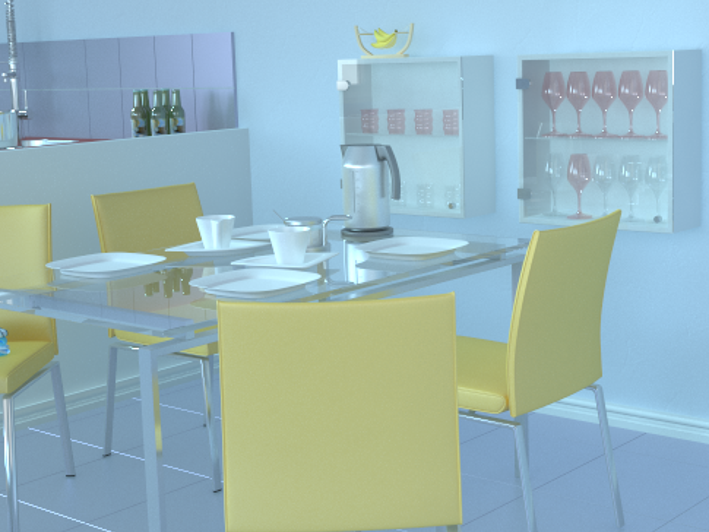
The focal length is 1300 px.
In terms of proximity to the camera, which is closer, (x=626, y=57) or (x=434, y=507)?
(x=434, y=507)

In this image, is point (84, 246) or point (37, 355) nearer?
point (37, 355)

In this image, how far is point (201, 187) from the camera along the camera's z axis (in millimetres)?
4201

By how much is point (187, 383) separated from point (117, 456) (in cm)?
75

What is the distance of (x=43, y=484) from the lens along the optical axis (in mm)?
3248

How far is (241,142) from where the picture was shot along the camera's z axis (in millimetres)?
4327

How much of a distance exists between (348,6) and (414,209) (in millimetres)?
713

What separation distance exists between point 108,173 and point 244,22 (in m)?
0.75

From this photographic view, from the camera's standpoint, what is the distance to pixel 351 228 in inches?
127

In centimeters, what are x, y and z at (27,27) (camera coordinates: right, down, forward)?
(-128, -94, 506)

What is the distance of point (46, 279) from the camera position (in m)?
2.74

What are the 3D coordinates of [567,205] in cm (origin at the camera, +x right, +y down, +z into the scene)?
(56, -16, 340)

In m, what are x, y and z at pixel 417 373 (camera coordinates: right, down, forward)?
(0.09, 0.16, 1.90)

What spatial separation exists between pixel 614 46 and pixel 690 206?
481 mm

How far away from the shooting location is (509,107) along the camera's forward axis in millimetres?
3660

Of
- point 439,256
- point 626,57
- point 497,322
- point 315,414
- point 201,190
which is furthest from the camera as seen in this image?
point 201,190

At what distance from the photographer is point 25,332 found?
3.18 metres

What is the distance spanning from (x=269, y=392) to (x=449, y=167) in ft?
6.00

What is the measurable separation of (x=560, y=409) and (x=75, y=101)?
2292 millimetres

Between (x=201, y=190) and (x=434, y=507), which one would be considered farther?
(x=201, y=190)

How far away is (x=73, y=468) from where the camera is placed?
3.29m

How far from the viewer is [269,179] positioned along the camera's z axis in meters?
4.32

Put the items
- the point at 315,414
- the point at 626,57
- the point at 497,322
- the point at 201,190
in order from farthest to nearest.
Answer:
1. the point at 201,190
2. the point at 497,322
3. the point at 626,57
4. the point at 315,414
